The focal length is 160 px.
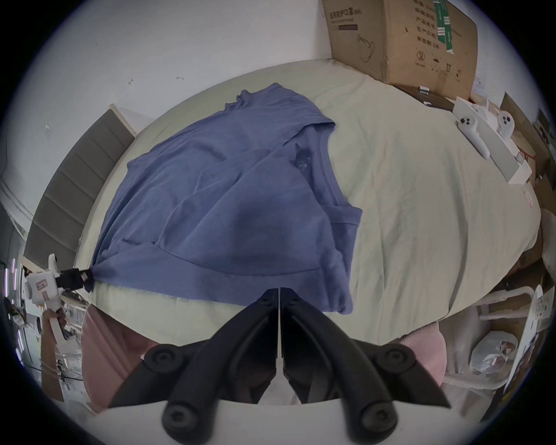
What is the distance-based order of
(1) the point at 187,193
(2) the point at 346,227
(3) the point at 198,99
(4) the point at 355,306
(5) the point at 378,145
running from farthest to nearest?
(3) the point at 198,99, (1) the point at 187,193, (5) the point at 378,145, (2) the point at 346,227, (4) the point at 355,306

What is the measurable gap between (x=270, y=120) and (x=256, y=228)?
8.84 inches

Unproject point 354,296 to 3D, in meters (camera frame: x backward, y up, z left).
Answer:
(-0.129, -0.067, -0.070)

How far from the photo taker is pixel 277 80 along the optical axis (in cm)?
45.3

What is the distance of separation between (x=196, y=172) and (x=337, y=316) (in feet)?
0.98

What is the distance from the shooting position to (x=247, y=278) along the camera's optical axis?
0.16m

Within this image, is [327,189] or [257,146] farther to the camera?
[257,146]

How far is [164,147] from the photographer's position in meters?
0.38

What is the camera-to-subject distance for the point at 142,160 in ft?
1.37

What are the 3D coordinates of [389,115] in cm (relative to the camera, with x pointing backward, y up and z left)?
(-23.2, 21.4, -22.3)

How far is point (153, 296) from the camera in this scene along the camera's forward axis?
0.586ft

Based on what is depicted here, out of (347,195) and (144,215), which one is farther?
(144,215)

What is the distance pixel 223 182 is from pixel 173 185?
0.13 meters

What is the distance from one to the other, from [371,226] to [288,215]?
3.47 inches

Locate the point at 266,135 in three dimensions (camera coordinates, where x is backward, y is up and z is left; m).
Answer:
(-0.254, 0.148, 0.019)

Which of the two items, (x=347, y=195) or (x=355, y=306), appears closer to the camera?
(x=355, y=306)

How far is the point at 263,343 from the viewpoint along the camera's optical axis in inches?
2.68

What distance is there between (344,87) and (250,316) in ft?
1.71

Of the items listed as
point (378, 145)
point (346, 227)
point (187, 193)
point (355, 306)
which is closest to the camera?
point (355, 306)

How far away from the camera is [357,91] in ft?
0.98

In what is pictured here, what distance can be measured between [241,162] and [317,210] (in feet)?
0.48

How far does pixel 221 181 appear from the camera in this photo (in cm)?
23.1

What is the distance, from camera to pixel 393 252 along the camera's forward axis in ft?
0.44
